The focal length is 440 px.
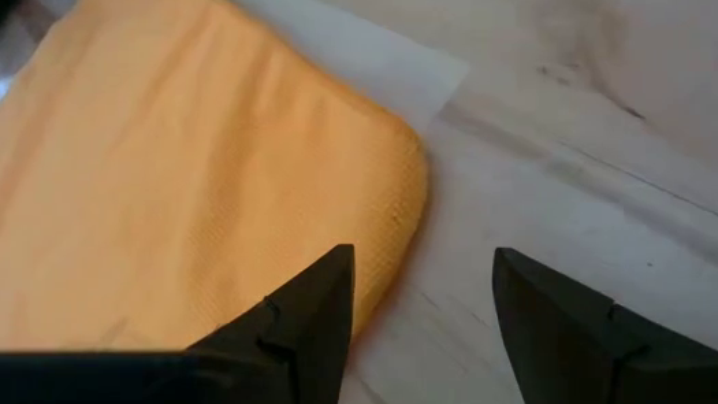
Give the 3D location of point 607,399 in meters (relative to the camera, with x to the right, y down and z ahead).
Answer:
(0.034, 0.027, 0.060)

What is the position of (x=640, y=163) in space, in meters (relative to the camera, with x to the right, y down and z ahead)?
(0.070, -0.010, 0.106)

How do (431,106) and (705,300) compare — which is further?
(431,106)

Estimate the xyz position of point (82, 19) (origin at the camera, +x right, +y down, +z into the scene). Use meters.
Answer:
(-0.211, -0.139, 0.346)

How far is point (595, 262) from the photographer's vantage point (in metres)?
0.105

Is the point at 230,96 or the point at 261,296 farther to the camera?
the point at 230,96

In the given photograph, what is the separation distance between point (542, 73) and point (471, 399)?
93 mm

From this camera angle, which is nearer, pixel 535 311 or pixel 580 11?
pixel 535 311

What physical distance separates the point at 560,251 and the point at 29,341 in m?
0.257

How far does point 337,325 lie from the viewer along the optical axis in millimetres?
88

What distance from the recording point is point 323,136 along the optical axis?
0.549 ft

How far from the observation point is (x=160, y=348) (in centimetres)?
18.1

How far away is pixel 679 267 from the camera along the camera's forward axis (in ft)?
0.314

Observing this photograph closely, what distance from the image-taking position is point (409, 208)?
0.136 metres

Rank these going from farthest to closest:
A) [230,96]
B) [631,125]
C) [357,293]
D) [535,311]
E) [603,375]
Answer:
[230,96]
[357,293]
[631,125]
[535,311]
[603,375]

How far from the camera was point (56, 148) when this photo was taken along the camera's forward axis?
0.292 metres

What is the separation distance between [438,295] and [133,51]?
25.5 centimetres

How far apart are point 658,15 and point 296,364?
128 millimetres

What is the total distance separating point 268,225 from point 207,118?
0.246ft

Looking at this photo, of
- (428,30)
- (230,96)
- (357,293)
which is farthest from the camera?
(230,96)

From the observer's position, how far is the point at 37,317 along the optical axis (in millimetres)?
238

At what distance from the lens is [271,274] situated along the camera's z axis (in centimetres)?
16.2

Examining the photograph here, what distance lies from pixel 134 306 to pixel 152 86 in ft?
0.403
